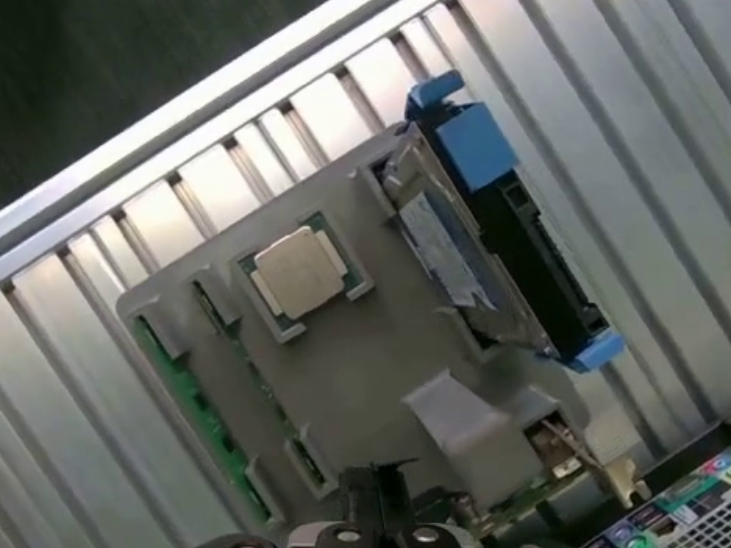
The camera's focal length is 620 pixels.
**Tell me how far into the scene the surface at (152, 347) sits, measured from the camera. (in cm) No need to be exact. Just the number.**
34

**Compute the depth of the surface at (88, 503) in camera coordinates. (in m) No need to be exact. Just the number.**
0.36

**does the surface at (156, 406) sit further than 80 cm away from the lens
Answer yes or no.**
No

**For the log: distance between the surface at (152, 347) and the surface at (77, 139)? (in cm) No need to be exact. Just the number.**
102

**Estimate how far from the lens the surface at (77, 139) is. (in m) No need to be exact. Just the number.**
1.20

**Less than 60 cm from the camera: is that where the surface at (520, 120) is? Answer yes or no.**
Yes

